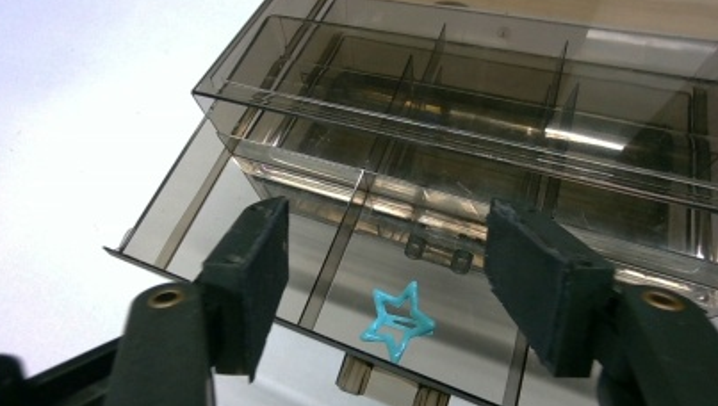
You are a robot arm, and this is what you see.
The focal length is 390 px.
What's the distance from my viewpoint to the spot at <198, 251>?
245 mm

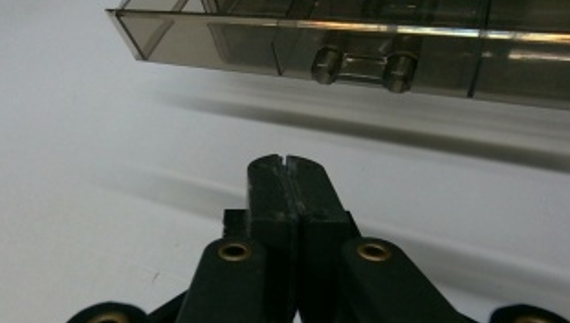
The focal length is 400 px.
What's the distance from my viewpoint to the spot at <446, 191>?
200 mm

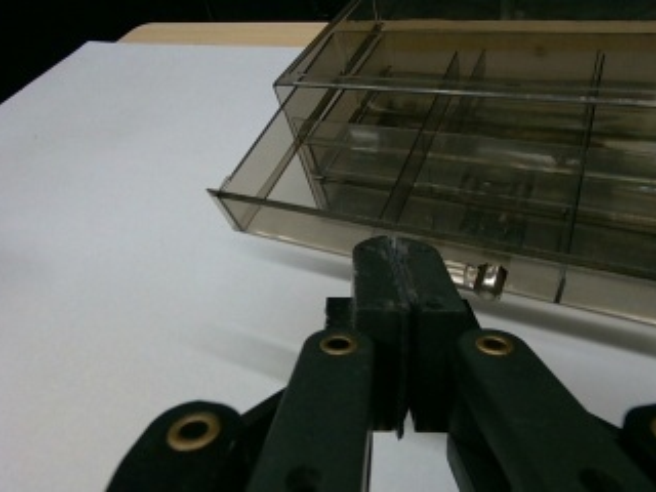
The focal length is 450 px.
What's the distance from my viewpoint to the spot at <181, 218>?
349 mm

